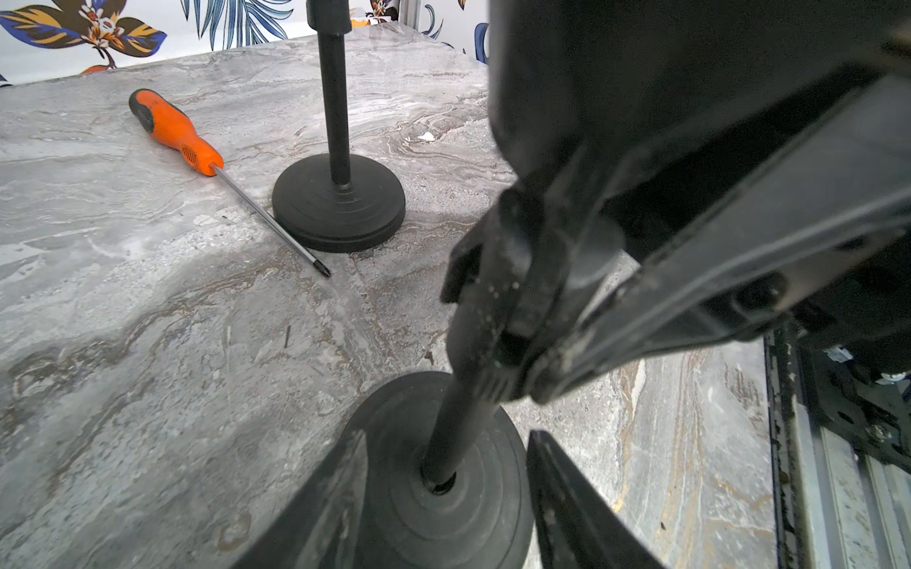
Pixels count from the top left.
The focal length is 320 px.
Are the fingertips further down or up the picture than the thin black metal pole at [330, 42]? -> down
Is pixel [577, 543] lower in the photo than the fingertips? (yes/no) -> yes
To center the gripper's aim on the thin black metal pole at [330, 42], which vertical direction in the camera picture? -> up
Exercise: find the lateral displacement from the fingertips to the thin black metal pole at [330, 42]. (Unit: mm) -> left by 72 mm
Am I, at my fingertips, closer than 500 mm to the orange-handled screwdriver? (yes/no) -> yes
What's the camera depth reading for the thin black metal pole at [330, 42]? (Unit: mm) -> ~194 mm
